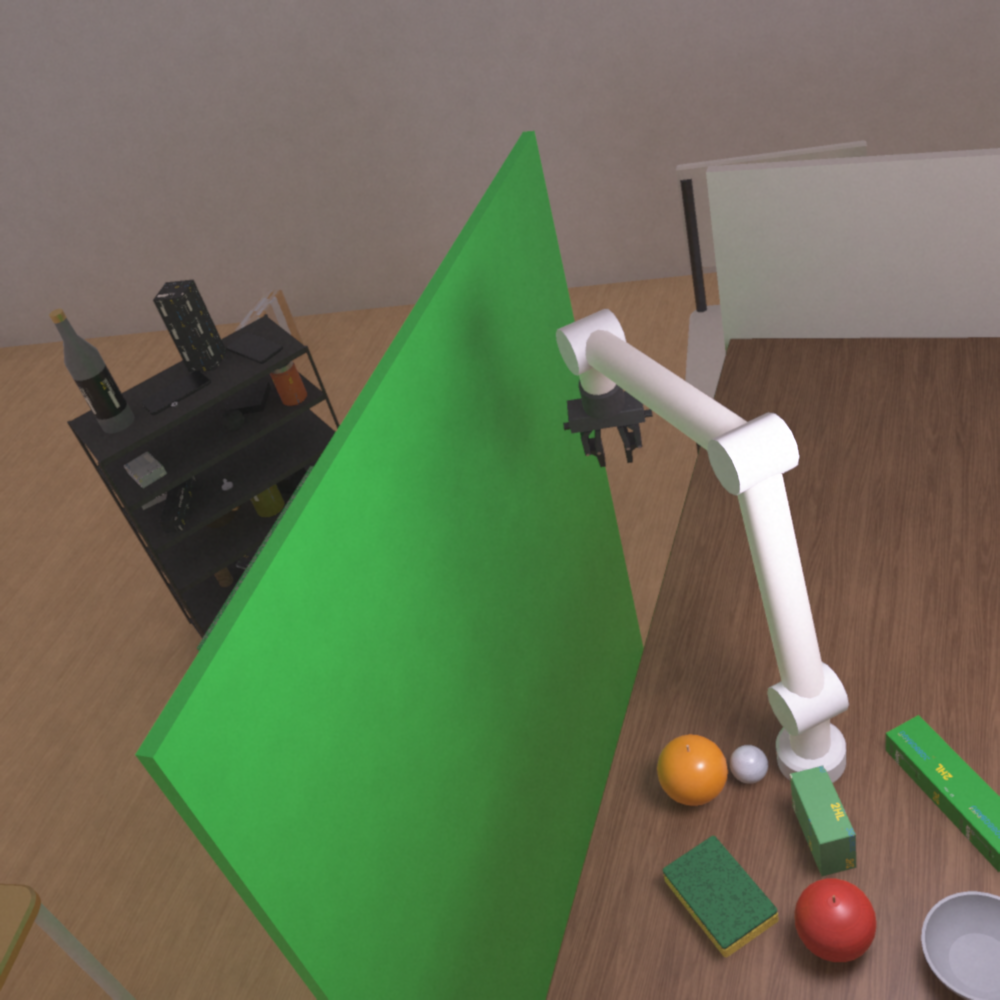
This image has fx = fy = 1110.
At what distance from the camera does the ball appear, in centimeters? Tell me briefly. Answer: Its depth is about 126.2 centimeters.
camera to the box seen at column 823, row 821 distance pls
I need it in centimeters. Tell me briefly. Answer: Close to 116.1 centimeters.
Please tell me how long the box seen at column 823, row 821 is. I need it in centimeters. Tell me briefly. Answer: Roughly 10.9 centimeters at its longest.
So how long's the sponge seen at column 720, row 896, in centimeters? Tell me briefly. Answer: I'd guess 11.0 centimeters.
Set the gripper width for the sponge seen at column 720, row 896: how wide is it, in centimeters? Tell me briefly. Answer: 7.3 centimeters, roughly.
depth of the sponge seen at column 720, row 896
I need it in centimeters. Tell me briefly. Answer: Around 117.0 centimeters.
